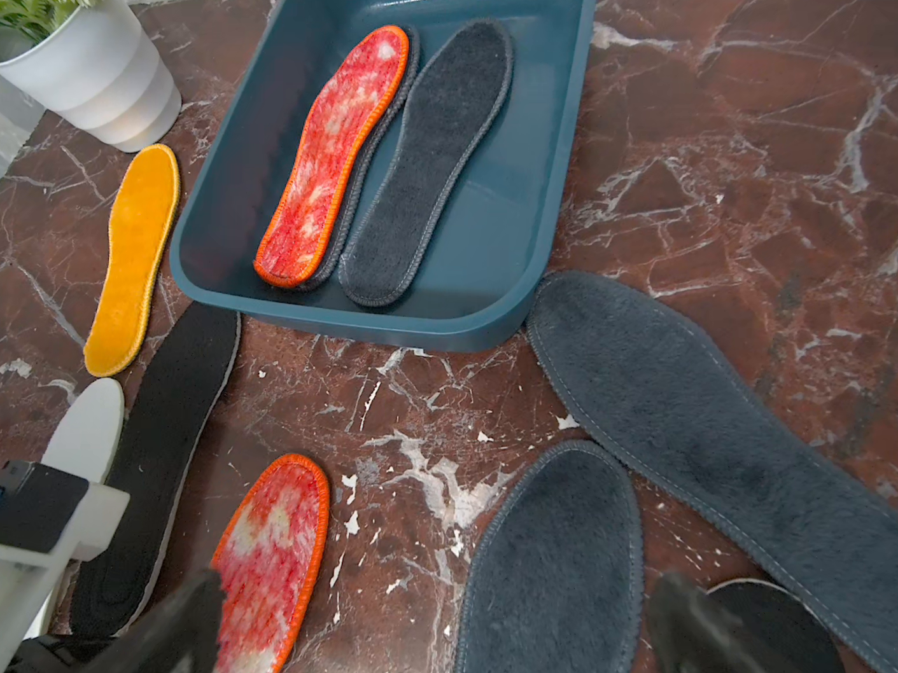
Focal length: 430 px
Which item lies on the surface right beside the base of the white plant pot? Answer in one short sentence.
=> A yellow insole lies next to the base of the white pot.
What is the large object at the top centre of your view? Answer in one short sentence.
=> It is a blue plastic tray with raised sides.
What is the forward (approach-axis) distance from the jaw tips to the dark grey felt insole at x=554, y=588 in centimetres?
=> I'd say 8.1 centimeters.
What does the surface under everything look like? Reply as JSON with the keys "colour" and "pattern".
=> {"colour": "reddish brown", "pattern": "marbled with pale veins"}
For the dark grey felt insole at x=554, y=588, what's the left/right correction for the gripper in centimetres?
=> About 6.1 centimeters to the right, I think.
